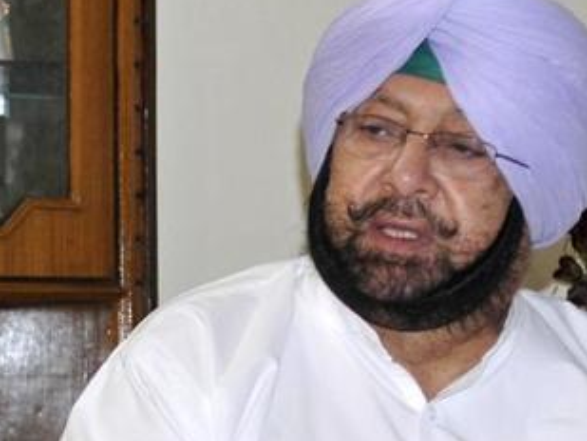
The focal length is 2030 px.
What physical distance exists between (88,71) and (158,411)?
1.37 m

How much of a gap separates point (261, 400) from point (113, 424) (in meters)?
0.16

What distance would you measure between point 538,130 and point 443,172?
0.11 meters

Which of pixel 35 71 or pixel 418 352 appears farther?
pixel 35 71

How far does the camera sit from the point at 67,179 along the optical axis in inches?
125

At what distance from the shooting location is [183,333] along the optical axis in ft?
6.45

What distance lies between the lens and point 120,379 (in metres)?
1.91

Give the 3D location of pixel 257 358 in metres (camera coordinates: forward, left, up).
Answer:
(1.97, 0.04, -0.13)

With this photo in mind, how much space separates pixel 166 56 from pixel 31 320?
48 cm

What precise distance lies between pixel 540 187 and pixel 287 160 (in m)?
1.30

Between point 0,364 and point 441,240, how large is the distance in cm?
140

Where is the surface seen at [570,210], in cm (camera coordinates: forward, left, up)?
(213, -29, 1)

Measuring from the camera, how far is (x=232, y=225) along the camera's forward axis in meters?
3.33

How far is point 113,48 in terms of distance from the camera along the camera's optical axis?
320cm

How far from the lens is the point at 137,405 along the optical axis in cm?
188

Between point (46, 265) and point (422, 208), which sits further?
point (46, 265)

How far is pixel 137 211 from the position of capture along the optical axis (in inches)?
125

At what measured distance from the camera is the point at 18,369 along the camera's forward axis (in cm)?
329

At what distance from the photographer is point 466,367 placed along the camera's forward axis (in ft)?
6.90

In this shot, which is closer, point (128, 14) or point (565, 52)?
point (565, 52)

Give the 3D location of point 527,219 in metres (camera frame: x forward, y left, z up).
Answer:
(2.14, -0.25, 0.00)
